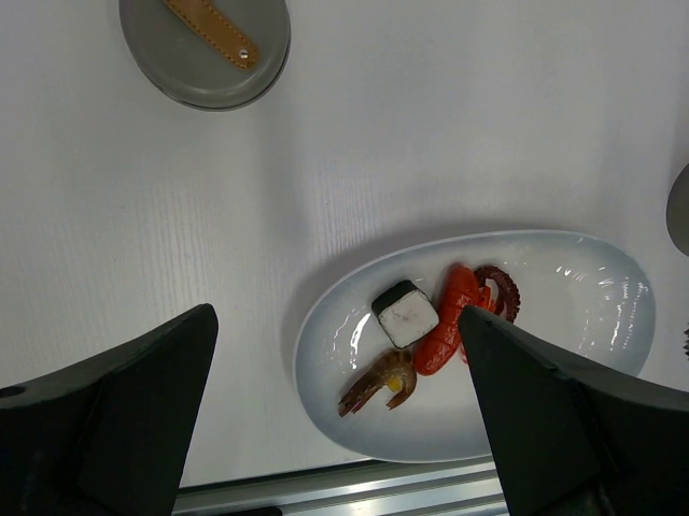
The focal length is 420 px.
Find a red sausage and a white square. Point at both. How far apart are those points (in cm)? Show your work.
Red sausage: at (446, 333), depth: about 33.4 cm
White square: at (410, 315), depth: about 32.3 cm
Difference in the image plane: about 3.4 cm
Depth difference = 33.4 - 32.3 = 1.1 cm
Total distance = sqrt(difference in the image plane^2 + depth difference^2) = sqrt(3.4^2 + 1.1^2) = 3.6 cm
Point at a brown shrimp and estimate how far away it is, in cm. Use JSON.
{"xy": [376, 383], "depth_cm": 34.2}
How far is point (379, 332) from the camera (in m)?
0.345
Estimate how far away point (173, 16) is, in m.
0.262
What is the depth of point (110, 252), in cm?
30.3
